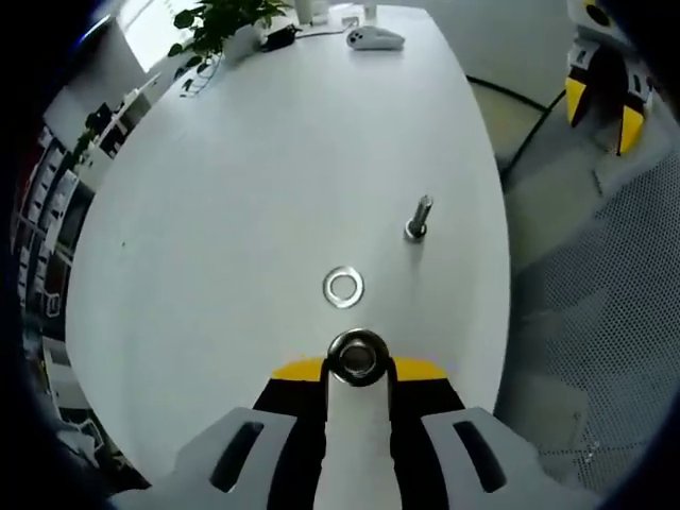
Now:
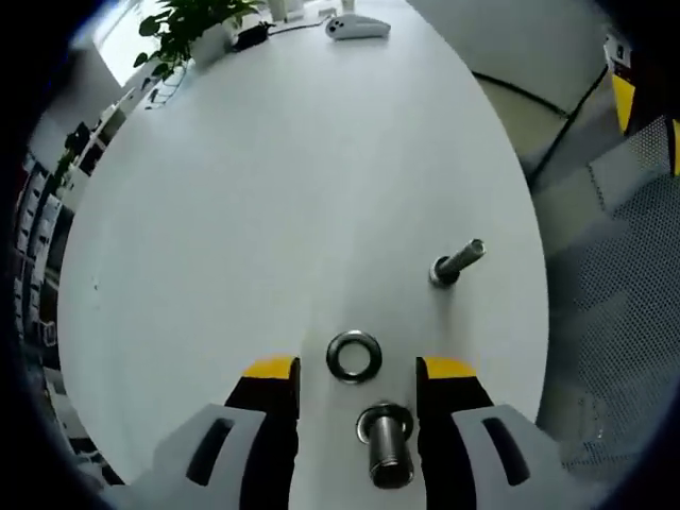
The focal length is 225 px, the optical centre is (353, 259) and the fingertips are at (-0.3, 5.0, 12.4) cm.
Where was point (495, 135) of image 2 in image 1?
[476, 134]
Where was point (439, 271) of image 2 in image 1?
[410, 228]
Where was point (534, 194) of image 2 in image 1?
[506, 189]
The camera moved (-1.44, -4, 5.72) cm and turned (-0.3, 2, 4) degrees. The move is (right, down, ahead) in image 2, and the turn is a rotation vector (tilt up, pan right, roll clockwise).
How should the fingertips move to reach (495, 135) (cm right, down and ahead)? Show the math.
In image 1: (476, 134)
Lens distortion: too large to triangulate
Depth by eye ≈ 19.5 cm
Right of the camera ≈ 16.6 cm
Down from the camera ≈ -14.5 cm
Offset = (right, down, depth) - fingertips = (16.6, -14.5, 19.5) - (-0.3, 5.0, 12.4) = (16.9, -19.5, 7.1) cm
Would closing now pinch that exact spot? no
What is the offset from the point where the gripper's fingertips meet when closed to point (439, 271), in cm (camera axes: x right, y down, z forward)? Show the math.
In image 1: (410, 228)
Lens distortion: small
Corrected for the turn = (410, 228) rotated by (0.3, -2, -4) degrees = (399, 223)
Shift in y = 223 - 271 = -48 px
Pixels from centre = 223 - 259 = -36 px
Depth = (focal length × move down - pixels from centre × move ahead) / shift = (225 × (-4) - (-36) × 5.72) / (-48) = (-900 - (-205.92)) / (-48) = -694.08 / (-48) = 14.5 cm
Right of the camera ≈ 5.8 cm
Down from the camera ≈ 0.8 cm
Offset = (right, down, depth) - fingertips = (5.8, 0.8, 14.5) - (-0.3, 5.0, 12.4) = (6.1, -4.2, 2.1) cm
Would closing now pinch that exact spot? no
